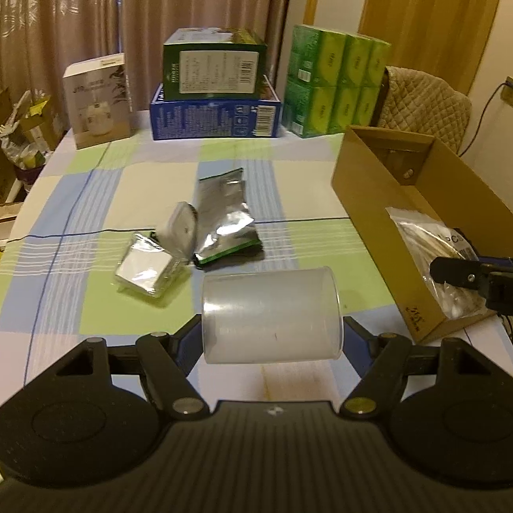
What sign is the white box at column 97, row 103's horizontal offset from centre if leftward counts as positive, positive or negative?
positive

Would rotating the camera to the left push the white box at column 97, row 103 further from the centre of view?
no

If the length of the white box at column 97, row 103 is found by multiplying the length of the translucent plastic cup by some factor, would a factor bigger than 1 be wrong?
no

Which vertical line of a 3x3 composition grid lies farther from the cardboard box at column 377, row 197: right or left?
left

